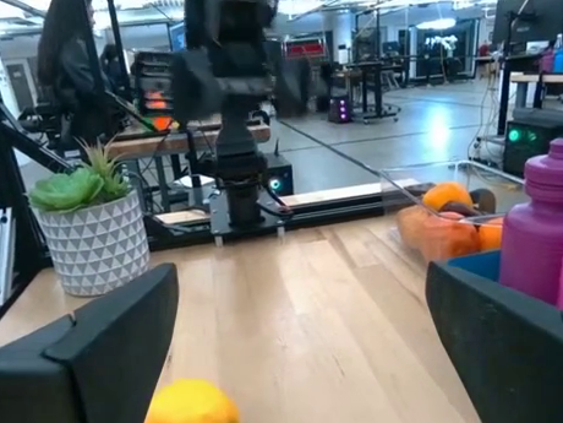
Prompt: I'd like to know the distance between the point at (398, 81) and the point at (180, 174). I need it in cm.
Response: approx 400.2 cm

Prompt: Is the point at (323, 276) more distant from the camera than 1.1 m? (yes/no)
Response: no

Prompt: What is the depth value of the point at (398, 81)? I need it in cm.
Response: The camera is 608.7 cm from the point at (398, 81).

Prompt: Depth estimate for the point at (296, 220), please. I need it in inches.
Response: Around 27.3 in.

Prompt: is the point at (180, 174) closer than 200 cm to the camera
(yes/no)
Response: no

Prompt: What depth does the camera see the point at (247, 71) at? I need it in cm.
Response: Roughly 35.3 cm.

